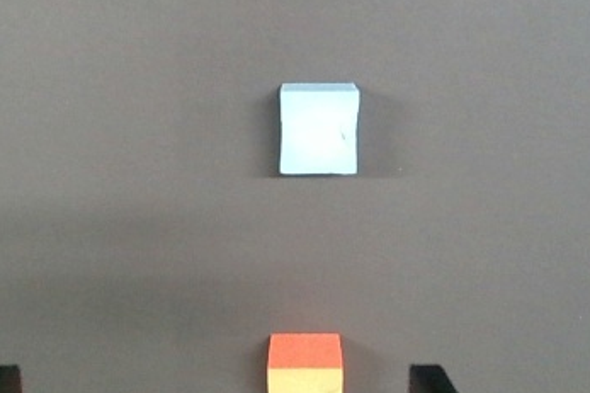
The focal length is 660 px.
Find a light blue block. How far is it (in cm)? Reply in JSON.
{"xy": [318, 111], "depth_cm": 47.7}
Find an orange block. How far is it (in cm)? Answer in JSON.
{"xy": [303, 361], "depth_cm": 53.2}
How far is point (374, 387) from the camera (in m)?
0.582
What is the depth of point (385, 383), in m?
0.580
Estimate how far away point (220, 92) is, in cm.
54.4
